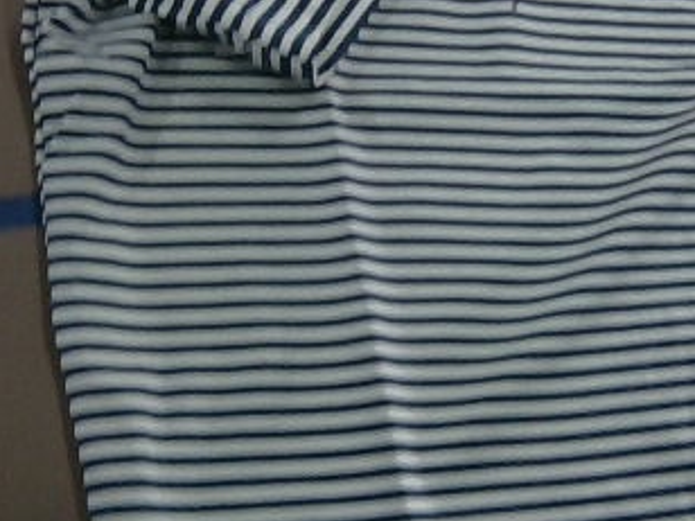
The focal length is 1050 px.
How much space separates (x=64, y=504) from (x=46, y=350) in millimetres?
40

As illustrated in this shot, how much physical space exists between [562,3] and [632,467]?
0.156 meters

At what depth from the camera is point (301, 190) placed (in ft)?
1.003

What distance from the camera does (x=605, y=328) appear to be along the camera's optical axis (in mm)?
314

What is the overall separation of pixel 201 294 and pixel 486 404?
0.086 metres

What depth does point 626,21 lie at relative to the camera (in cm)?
35.6

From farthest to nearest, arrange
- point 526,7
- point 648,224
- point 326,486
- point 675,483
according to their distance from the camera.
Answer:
point 526,7 > point 648,224 > point 675,483 > point 326,486

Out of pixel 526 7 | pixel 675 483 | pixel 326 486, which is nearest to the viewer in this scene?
pixel 326 486

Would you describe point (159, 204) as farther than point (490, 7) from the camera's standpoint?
No

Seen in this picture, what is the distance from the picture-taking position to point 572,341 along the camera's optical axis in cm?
31.0

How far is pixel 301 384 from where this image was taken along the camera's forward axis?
11.29 inches

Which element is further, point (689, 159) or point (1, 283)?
point (689, 159)

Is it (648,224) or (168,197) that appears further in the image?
(648,224)

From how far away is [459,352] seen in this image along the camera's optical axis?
30.1 cm

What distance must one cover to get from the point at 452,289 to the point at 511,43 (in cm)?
9.1

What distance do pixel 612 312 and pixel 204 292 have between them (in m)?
0.123

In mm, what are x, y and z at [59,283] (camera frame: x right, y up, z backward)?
(-76, -6, -280)

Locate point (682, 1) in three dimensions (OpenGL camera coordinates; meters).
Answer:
(0.118, 0.091, -0.364)

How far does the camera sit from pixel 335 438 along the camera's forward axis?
0.284 meters

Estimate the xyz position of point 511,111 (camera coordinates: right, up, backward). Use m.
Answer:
(0.052, 0.047, -0.332)

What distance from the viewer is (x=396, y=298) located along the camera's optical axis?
0.987ft

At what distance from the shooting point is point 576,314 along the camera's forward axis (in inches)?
12.31

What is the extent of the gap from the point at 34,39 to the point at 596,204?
0.574 ft
